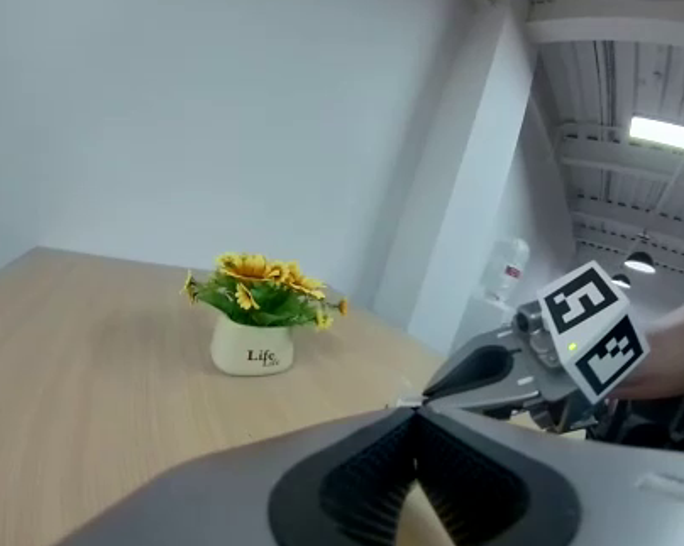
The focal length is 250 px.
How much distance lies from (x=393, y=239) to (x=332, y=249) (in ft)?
1.040

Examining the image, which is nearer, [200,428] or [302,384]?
[200,428]

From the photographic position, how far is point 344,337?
1.929 ft

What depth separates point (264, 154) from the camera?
0.802 m

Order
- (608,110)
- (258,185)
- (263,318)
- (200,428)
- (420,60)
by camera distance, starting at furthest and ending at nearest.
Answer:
(608,110) → (420,60) → (258,185) → (263,318) → (200,428)

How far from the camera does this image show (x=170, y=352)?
1.169 feet

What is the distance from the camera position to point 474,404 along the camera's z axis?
0.555 ft

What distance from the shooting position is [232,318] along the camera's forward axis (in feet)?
1.179

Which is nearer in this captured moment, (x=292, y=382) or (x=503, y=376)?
(x=503, y=376)

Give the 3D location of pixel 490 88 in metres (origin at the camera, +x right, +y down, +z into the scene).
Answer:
(0.643, -0.891, 0.928)

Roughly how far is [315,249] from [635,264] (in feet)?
12.883

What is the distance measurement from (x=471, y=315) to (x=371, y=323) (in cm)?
98.1

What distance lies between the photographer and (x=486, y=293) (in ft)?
4.631

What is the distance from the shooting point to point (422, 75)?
0.983m

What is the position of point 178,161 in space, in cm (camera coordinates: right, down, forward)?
(-47.7, -31.6, 68.1)

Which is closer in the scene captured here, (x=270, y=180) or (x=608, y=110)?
(x=270, y=180)

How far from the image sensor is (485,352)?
20.8 cm

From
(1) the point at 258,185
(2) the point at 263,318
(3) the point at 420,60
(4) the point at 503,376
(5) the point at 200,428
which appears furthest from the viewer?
(3) the point at 420,60

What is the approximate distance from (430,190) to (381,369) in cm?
86.8

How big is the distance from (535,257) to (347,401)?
309.2cm

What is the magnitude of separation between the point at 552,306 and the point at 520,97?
1602 mm

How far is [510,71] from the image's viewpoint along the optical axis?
96.7cm

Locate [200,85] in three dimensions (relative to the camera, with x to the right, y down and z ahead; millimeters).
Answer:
(-429, -534, 637)
